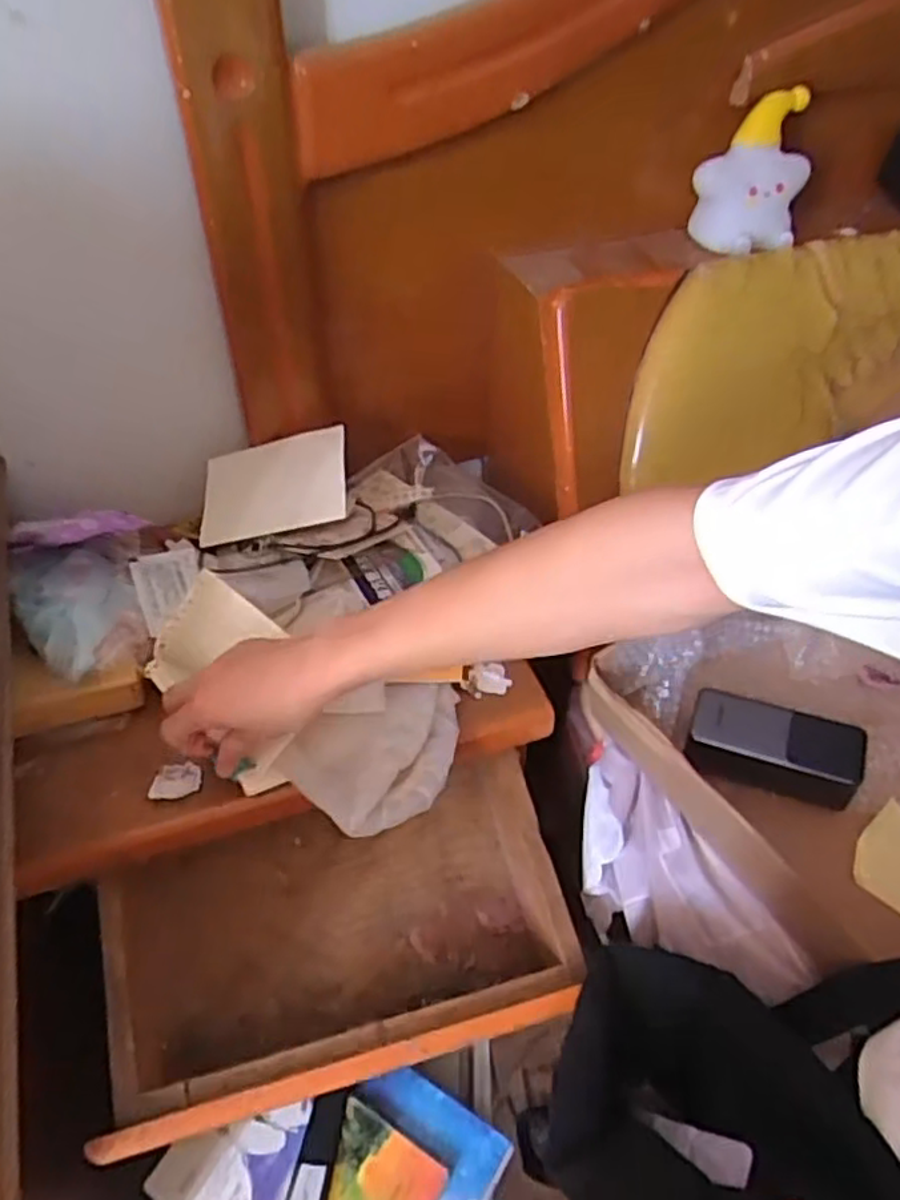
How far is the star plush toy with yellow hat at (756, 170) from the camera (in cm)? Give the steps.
Endpoints: (771, 91), (771, 250)
True size ≈ 14.4 cm
Apparent size = 250 - 91 = 159 px
Focal length ≈ 800 px
Distance from the camera = focal length * true size / apparent size = 800 * 14.4 / 159 = 72.5 cm
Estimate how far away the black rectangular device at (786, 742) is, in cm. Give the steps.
Endpoints: (688, 727), (864, 775)
True size ≈ 14.7 cm
Apparent size = sqrt((864 - 688)^2 + (775 - 727)^2) = 182 px
Distance from the camera = focal length * true size / apparent size = 800 * 14.7 / 182 = 64.6 cm
